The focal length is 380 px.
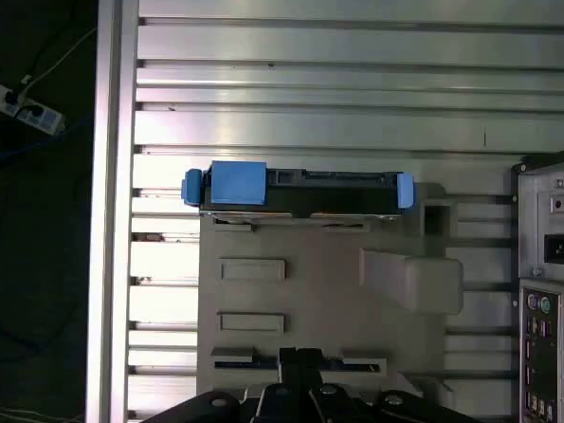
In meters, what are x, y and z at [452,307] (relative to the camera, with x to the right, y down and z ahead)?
(0.088, 0.050, 0.193)

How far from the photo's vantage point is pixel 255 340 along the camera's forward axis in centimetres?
32.1

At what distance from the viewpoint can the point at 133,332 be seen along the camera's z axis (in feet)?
1.083

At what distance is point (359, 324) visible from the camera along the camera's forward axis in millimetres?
327

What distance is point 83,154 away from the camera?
1.151m

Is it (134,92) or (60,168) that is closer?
(134,92)

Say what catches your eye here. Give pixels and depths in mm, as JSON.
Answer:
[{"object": "fixture", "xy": [323, 293], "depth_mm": 327}]

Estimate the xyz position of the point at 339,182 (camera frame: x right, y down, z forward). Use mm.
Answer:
(28, -14, 186)

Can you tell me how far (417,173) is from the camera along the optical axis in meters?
0.344

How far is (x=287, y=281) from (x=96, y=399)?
0.201m

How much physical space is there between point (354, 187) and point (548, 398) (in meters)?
0.266

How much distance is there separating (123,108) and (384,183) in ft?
0.860

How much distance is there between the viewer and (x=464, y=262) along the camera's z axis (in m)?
0.341

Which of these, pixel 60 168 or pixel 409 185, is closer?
pixel 409 185

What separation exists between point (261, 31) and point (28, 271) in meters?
1.132

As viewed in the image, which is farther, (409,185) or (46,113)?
(46,113)

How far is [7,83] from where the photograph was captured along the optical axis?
1.154 metres

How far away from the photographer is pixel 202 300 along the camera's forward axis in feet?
1.065
